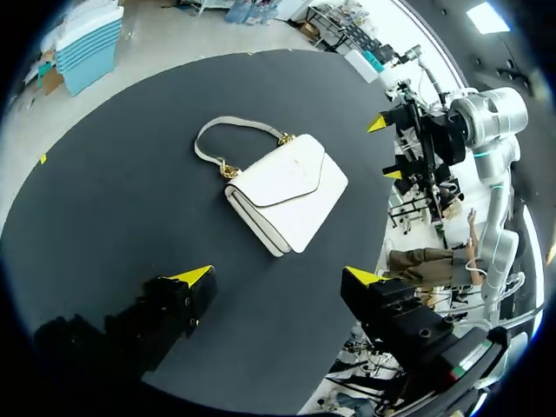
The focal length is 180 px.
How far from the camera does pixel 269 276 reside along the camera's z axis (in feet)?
0.92

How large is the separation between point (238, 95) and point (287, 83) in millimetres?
198

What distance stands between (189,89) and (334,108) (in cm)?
47.8

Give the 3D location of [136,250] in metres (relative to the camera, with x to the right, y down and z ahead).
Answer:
(-0.186, 0.058, 0.186)

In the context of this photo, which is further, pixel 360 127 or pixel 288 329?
pixel 360 127

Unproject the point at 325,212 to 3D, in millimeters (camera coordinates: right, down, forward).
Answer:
(79, 9, 298)

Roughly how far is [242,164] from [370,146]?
0.55 metres

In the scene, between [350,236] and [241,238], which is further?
[350,236]

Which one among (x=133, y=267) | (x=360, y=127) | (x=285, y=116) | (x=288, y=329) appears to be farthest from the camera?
(x=360, y=127)

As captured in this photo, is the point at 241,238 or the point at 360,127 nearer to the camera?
the point at 241,238

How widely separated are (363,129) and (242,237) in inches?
25.79

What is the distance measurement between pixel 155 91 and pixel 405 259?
266.8cm

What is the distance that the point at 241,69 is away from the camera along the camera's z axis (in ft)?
1.24

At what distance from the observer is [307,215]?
0.902 feet

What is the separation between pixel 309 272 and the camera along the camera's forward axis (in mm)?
321

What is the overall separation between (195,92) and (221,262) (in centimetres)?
32.3

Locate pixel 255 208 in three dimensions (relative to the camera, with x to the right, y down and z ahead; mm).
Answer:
(-28, 3, 238)

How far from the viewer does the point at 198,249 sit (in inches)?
9.21

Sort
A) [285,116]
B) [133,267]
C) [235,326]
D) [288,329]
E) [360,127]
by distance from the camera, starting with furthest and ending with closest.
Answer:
[360,127], [285,116], [288,329], [235,326], [133,267]

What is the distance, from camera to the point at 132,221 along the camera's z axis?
0.19m

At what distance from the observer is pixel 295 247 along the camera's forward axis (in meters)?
0.25

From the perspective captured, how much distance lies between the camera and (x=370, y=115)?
0.78m

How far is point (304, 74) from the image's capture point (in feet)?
1.77
